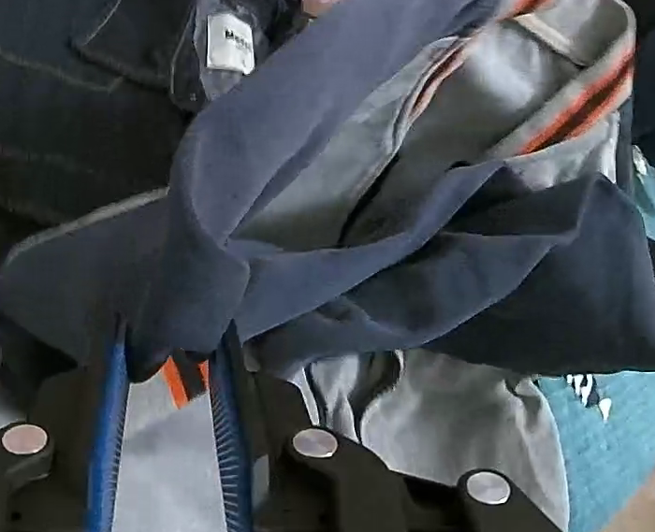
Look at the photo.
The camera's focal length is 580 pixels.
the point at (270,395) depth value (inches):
3.7
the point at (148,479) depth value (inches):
8.3
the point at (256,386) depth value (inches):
3.7
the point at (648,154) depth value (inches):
29.5
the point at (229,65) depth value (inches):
14.7
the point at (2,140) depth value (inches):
9.5
